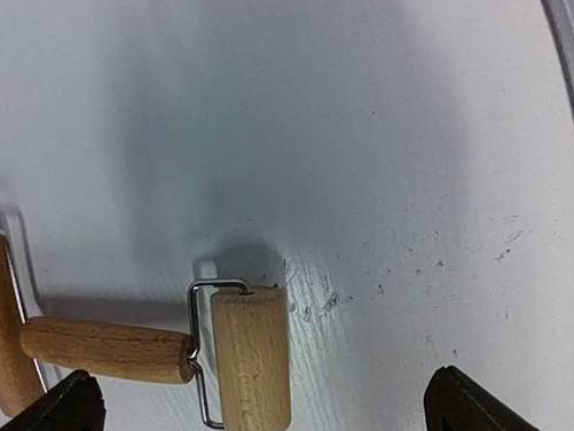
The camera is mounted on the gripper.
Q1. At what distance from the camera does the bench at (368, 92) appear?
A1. Somewhere near 15.2 centimeters.

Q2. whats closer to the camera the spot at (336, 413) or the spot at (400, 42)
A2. The spot at (400, 42), it seems.

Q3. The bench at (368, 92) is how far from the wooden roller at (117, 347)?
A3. 15.1 centimeters

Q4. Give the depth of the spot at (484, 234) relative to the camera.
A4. The depth is 16.1 centimeters.

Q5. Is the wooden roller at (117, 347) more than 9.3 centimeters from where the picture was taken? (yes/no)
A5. Yes.

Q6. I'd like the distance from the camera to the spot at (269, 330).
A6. About 14.6 centimeters.

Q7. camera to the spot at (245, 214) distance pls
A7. That's 16.5 centimeters.

